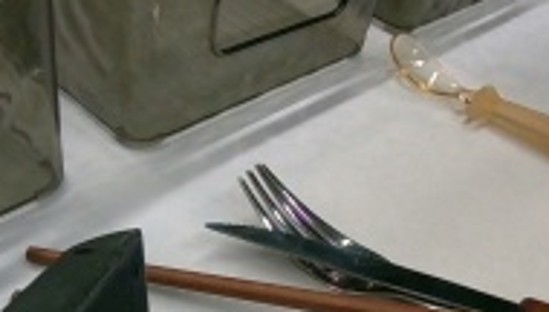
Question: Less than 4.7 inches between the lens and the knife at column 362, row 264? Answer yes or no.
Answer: no

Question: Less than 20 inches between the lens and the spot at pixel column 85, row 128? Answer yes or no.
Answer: yes

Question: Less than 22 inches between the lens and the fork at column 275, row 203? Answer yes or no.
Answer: yes

